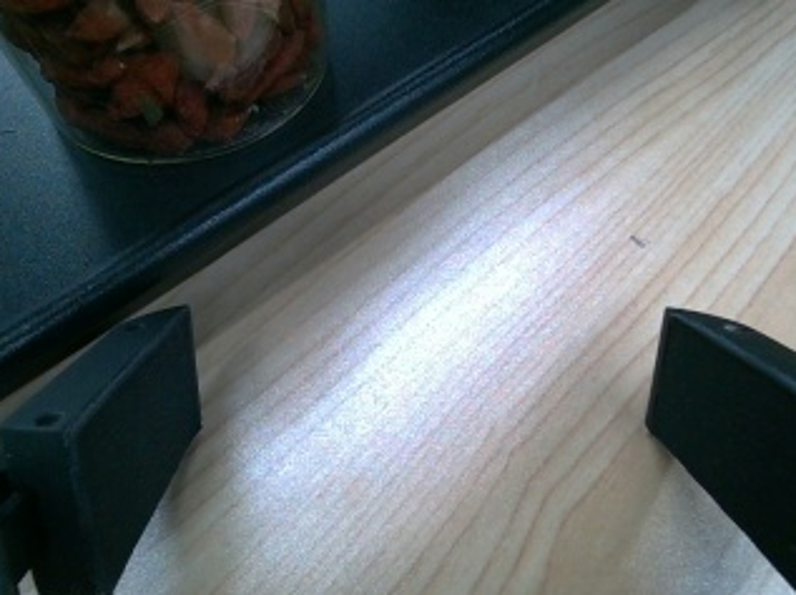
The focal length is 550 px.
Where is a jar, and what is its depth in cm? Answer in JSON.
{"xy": [169, 81], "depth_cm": 9.9}
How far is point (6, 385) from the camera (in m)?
0.09
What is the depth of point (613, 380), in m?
0.10
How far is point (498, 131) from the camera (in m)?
0.14
